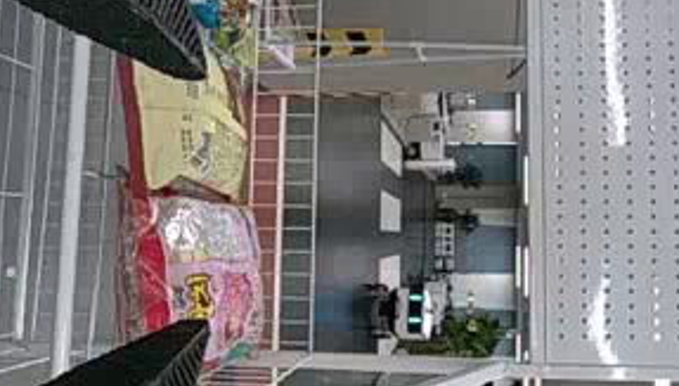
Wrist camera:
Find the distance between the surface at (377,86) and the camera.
Close to 298.7 centimeters.
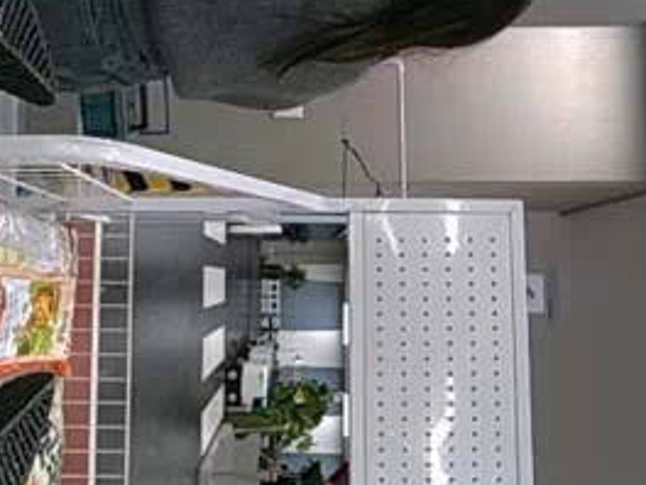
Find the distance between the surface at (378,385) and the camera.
Close to 58.5 centimeters.
